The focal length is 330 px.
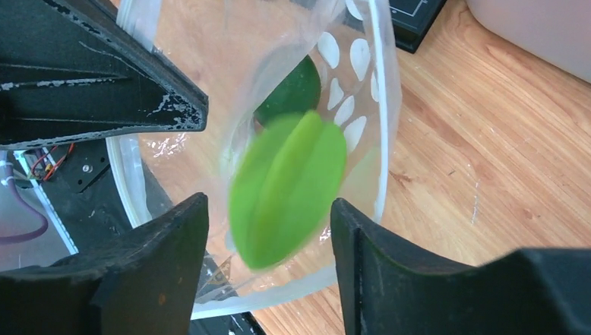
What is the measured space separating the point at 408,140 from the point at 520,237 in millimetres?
129

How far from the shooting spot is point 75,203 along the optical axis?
388mm

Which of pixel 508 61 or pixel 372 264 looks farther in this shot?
pixel 508 61

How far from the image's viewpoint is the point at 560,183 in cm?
29.7

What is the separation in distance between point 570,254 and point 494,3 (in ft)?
1.073

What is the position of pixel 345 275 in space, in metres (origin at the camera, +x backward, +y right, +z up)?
(-0.108, 0.016, -0.035)

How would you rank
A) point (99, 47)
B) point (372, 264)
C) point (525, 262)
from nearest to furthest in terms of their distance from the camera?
1. point (525, 262)
2. point (372, 264)
3. point (99, 47)

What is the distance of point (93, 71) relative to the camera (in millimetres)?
110

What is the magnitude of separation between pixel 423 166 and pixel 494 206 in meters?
0.071

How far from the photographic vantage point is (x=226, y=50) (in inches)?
15.18

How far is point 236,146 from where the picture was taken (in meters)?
0.363

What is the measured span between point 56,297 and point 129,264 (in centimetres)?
2.4

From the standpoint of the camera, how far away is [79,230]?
1.251ft

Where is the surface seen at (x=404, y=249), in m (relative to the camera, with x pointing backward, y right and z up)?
(-0.086, 0.028, -0.021)

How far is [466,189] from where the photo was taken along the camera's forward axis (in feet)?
1.021

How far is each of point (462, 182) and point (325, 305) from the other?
175 mm

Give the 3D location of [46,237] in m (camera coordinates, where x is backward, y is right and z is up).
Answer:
(-0.390, -0.309, -0.087)

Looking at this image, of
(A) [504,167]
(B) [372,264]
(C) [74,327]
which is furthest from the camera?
(A) [504,167]

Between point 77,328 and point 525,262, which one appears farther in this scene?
point 77,328

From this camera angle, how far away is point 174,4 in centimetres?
41.3

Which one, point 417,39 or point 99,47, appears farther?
point 417,39

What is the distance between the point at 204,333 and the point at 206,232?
250 mm

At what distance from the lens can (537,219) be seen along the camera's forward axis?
0.296 metres
